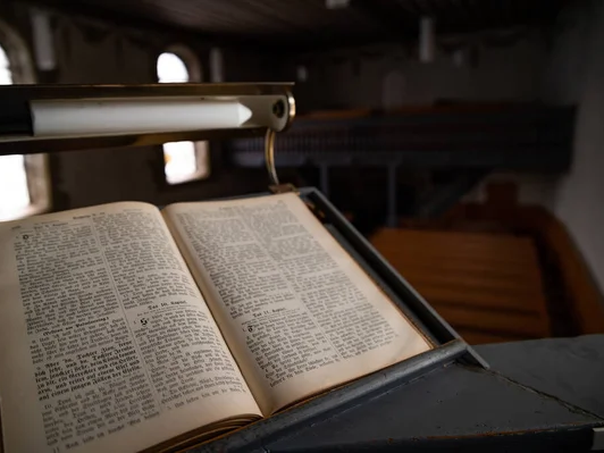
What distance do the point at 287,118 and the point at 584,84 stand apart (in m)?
4.71

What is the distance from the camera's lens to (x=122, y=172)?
610 centimetres

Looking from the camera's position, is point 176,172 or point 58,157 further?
point 176,172

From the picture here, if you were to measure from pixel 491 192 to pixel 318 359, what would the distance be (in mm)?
7900

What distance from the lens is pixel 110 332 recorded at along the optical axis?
0.78 metres

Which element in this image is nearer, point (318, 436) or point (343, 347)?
point (318, 436)

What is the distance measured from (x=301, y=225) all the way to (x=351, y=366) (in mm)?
448

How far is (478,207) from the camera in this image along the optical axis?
801 cm

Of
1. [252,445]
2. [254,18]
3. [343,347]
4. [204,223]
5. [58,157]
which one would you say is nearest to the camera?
[252,445]

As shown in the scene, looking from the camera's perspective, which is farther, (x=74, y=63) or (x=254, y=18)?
(x=254, y=18)

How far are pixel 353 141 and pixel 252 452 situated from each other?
6.36m

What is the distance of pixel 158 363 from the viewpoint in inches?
29.3

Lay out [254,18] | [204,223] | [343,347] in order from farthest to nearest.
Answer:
1. [254,18]
2. [204,223]
3. [343,347]

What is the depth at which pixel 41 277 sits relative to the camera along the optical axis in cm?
84

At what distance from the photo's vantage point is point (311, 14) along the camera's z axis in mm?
6392

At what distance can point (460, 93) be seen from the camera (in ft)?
27.8

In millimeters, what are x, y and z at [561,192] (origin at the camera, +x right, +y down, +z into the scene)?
(3405, -447, 6118)

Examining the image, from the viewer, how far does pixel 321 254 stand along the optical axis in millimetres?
1138

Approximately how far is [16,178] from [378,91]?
259 inches

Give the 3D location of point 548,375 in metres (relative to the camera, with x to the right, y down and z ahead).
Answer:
(0.52, 0.32, 0.99)

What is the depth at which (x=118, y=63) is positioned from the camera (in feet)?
19.6

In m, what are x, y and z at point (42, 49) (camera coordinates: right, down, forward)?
(-2.83, -1.93, 4.95)

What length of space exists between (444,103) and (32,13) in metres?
6.03
